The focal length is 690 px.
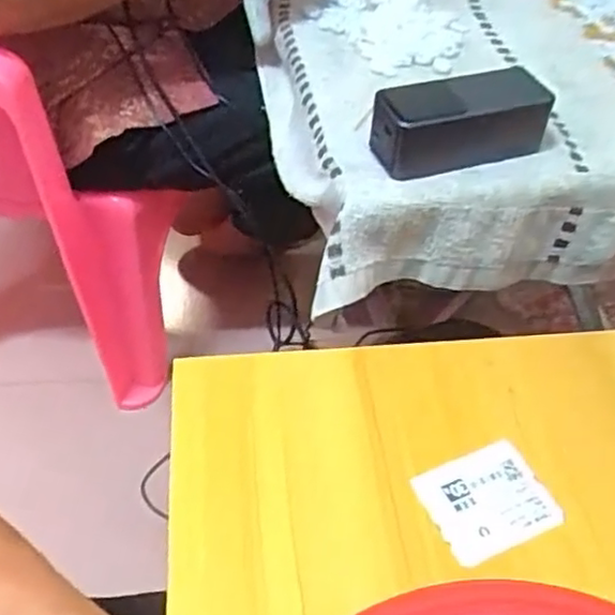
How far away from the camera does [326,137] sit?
21.51 inches

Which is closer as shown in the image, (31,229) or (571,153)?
(571,153)

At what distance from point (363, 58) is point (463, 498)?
42.0cm

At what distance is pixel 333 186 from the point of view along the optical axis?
0.52m

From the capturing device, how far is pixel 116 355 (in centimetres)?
100.1

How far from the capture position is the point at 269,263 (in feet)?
3.60

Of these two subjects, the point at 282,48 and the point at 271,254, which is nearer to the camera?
the point at 282,48

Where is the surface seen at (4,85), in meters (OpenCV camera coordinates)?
(-0.271, -0.199, 0.616)

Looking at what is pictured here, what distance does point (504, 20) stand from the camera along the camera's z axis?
0.65m

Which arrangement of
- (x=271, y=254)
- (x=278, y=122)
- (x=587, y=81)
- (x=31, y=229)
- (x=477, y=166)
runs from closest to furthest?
(x=477, y=166) → (x=587, y=81) → (x=278, y=122) → (x=271, y=254) → (x=31, y=229)

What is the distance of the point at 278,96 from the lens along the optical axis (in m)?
0.68

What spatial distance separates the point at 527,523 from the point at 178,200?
1.817 feet

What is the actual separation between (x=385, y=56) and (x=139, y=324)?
515 mm

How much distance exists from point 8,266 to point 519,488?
45.78 inches

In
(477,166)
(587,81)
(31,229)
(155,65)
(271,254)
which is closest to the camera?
(477,166)

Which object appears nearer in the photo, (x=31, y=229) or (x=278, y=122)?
(x=278, y=122)

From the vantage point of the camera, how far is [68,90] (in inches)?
28.25

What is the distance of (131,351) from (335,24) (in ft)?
1.82

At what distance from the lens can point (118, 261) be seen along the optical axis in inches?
33.71

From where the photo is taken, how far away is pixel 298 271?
43.10 inches

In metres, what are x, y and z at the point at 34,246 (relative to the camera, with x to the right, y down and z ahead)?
(-0.495, -0.110, 1.255)

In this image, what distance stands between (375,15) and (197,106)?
0.20 m

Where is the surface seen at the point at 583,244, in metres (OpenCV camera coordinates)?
(0.213, -0.049, 0.537)
